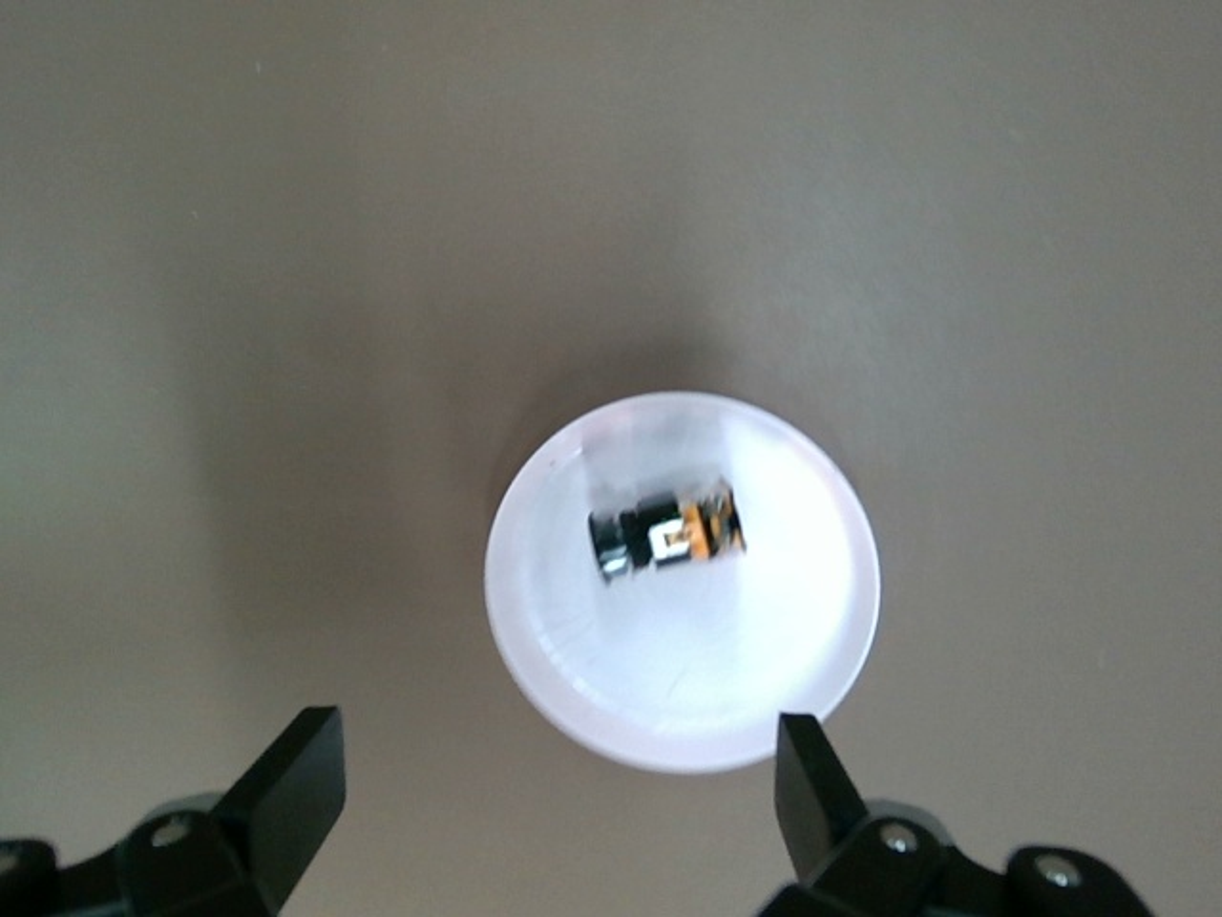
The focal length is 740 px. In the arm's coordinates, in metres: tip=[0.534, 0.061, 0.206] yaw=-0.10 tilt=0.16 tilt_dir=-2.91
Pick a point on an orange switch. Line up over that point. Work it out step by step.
Orange switch: pixel (665, 533)
Spot straight below the gripper: (643, 536)
Error right in the image: about 0.010 m
Error up in the image: about 0.002 m
Image right, in the arm's axes = (cos(yaw), sin(yaw)) = (cos(-0.10), sin(-0.10)) = (0.995, -0.100)
Image up, in the arm's axes = (-sin(yaw), cos(yaw)) = (0.100, 0.995)
Move = error right * image right + error up * image up = 0.010 * (0.995, -0.100) + 0.002 * (0.100, 0.995) = (0.010, 0.001) m
New position = tip + move = (0.534, 0.061) + (0.010, 0.001) = (0.544, 0.062) m
Length of the move = sqrt(0.010^2 + 0.001^2) = 0.010 m
Lined up before moving (within 0.02 m)? 0.010 < 0.02, so yes
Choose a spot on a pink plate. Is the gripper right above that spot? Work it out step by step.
Pink plate: pixel (573, 650)
Spot straight below the gripper: (643, 536)
Error right in the image: about -0.038 m
Error up in the image: about -0.069 m
Image right, in the arm's axes = (cos(yaw), sin(yaw)) = (cos(-0.10), sin(-0.10)) = (0.995, -0.100)
Image up, in the arm's axes = (-sin(yaw), cos(yaw)) = (0.100, 0.995)
Move = error right * image right + error up * image up = -0.038 * (0.995, -0.100) + (-0.069) * (0.100, 0.995) = (-0.045, -0.065) m
New position = tip + move = (0.534, 0.061) + (-0.045, -0.065) = (0.489, -0.004) m
Length of the move = sqrt((-0.045)^2 + (-0.065)^2) = 0.079 m
Lined up (within 0.02 m)? 0.079 >= 0.02, so no
